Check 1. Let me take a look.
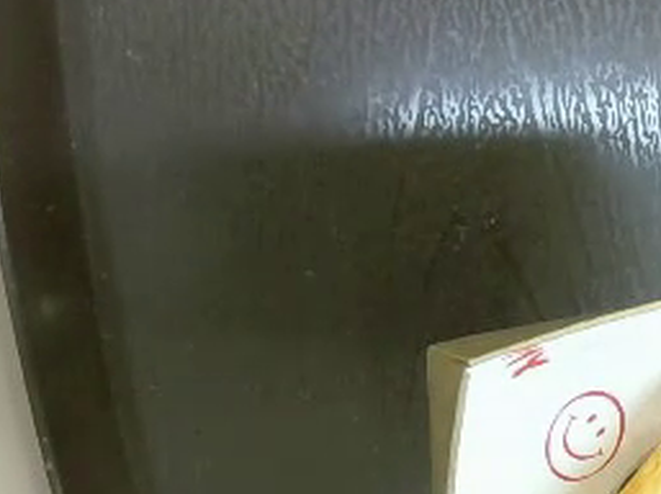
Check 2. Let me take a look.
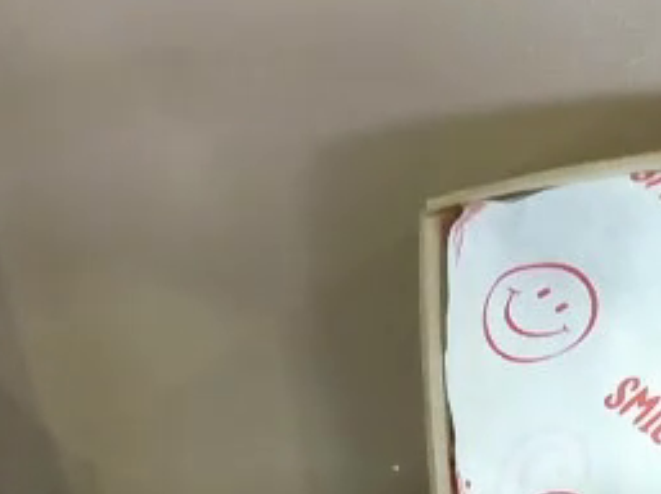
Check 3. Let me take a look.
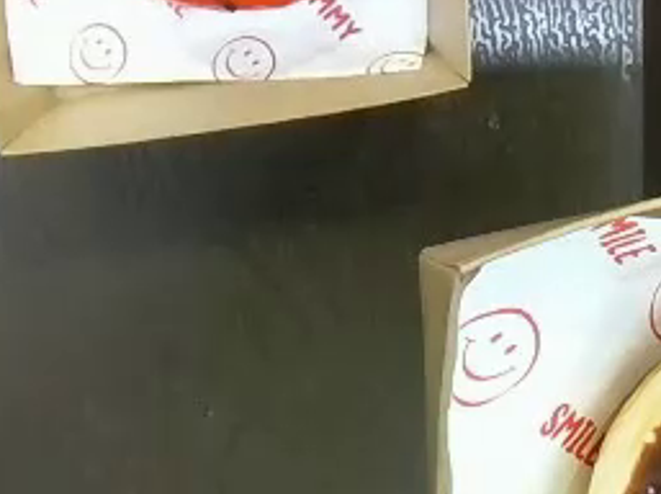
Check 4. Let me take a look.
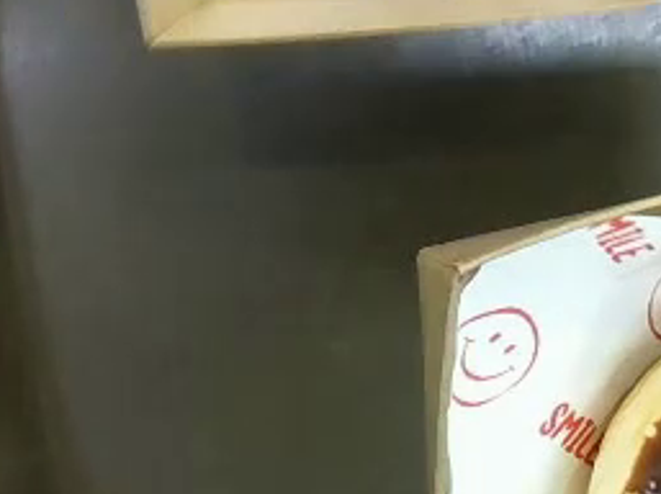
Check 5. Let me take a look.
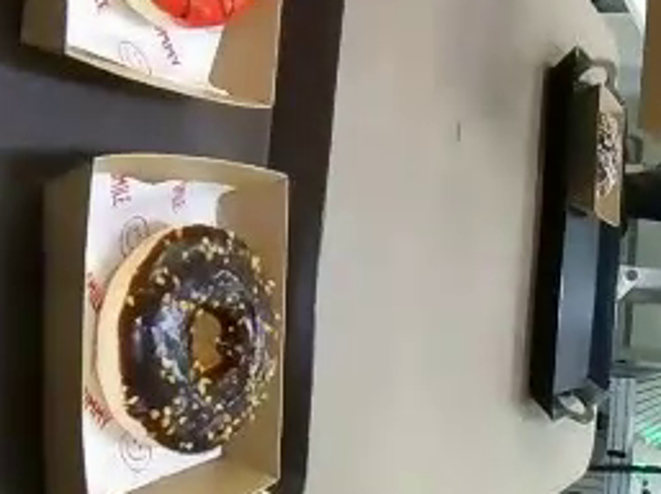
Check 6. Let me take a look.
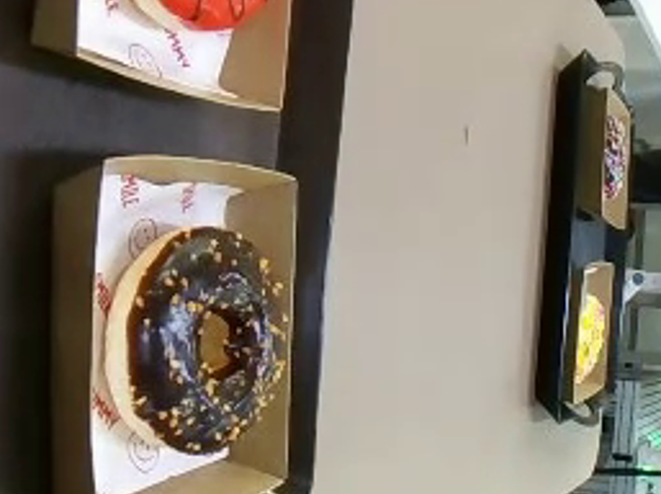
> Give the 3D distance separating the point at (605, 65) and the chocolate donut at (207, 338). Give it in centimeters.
approximately 75.3 centimeters
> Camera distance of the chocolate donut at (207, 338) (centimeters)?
approximately 37.6 centimeters
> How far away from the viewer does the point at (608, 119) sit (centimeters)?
approximately 94.3 centimeters
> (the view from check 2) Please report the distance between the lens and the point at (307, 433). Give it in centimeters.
approximately 15.3 centimeters
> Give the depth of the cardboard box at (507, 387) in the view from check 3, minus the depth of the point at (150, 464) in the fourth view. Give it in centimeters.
-16.9 centimeters
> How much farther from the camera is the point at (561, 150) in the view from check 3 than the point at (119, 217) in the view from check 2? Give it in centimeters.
13.6 centimeters
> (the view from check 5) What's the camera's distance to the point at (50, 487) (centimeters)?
approximately 34.0 centimeters
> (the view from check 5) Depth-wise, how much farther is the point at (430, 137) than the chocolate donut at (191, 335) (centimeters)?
approximately 29.0 centimeters
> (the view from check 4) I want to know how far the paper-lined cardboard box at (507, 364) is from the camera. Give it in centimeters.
approximately 14.0 centimeters
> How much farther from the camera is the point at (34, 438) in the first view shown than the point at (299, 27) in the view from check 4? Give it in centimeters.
4.6 centimeters
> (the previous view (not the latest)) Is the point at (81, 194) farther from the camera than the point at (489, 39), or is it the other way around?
the point at (489, 39)
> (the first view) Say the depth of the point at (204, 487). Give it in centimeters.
approximately 28.6 centimeters
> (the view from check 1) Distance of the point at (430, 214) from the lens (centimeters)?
approximately 27.1 centimeters
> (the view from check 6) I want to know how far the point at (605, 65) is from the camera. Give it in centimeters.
approximately 99.5 centimeters
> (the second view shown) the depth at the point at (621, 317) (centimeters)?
approximately 14.4 centimeters
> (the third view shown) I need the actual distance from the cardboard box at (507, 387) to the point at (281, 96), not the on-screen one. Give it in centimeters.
approximately 13.6 centimeters
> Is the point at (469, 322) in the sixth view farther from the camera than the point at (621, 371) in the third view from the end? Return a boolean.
true
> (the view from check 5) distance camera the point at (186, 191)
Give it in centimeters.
approximately 39.1 centimeters
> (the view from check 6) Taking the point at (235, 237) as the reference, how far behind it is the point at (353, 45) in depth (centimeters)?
approximately 15.7 centimeters
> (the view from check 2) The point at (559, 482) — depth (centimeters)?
approximately 15.4 centimeters
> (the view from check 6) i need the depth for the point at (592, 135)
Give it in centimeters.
approximately 93.0 centimeters
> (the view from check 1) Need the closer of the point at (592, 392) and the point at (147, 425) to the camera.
the point at (592, 392)
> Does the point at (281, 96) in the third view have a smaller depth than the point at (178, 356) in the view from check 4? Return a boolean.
true
